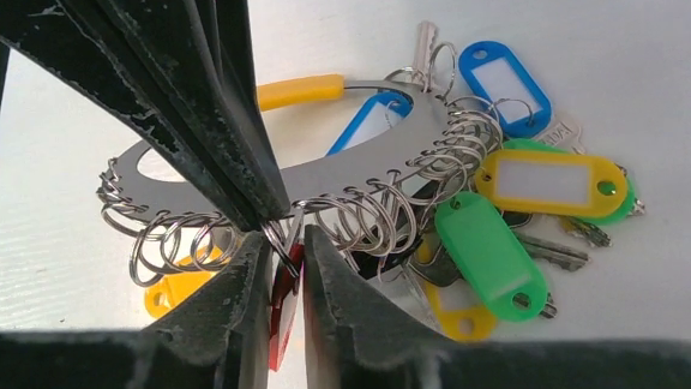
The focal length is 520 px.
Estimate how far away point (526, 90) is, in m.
0.205
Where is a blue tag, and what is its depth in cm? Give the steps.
Position in the image: (496, 76)
Opposite edges: (489, 100), (526, 72)
Size in pixels = sqrt((526 - 489)^2 + (100 - 72)^2) = 46 px
Physical size ≈ 1.8 cm
Distance = focal length * physical size / size in pixels = 520 * 1.8 / 46 = 20.3 cm
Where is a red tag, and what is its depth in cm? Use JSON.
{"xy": [283, 280], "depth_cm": 13.7}
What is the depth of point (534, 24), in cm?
21.7
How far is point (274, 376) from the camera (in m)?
0.191
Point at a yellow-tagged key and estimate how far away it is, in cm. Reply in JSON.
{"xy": [538, 181], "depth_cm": 18.2}
